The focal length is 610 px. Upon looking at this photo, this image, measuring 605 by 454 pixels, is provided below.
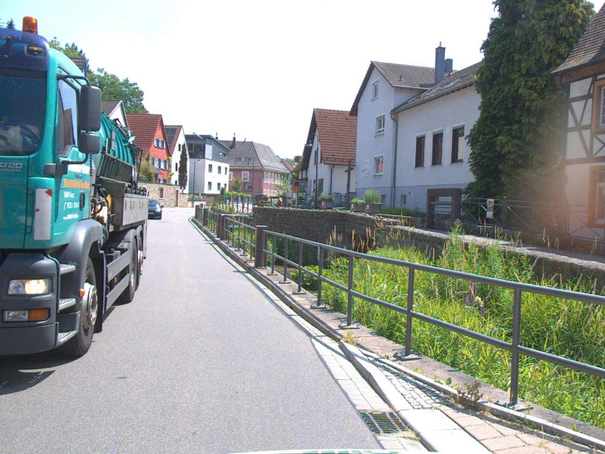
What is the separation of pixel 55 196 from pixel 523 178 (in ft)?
69.7

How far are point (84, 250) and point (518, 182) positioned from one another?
2091cm

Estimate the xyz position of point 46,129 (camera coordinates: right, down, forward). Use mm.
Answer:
(-2529, -924, 6108)

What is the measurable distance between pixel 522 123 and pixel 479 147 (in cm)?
205

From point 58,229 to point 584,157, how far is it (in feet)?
61.5

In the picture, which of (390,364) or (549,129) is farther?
(549,129)

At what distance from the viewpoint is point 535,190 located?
23.7 meters

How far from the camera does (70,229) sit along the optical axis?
5.62 metres

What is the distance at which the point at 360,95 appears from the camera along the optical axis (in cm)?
4696

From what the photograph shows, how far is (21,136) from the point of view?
6091 mm

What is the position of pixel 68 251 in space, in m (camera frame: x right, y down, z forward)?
(-2.38, 0.24, 6.26)

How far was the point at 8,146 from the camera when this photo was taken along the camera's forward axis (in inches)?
280

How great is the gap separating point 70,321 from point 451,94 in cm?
2904

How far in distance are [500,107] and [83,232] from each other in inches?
874

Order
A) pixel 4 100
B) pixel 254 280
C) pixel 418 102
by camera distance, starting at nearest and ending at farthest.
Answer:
pixel 4 100 → pixel 254 280 → pixel 418 102

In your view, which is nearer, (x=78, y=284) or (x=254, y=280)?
(x=78, y=284)

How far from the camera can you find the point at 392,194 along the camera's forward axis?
40127mm

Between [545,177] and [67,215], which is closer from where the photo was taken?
[67,215]

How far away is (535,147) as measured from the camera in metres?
23.7

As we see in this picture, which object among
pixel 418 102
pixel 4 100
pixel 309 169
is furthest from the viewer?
pixel 309 169

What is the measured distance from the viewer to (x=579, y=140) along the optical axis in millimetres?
20436

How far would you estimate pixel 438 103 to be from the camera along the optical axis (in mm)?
33640

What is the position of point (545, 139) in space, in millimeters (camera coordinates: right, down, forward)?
(9408, -3246, 23399)
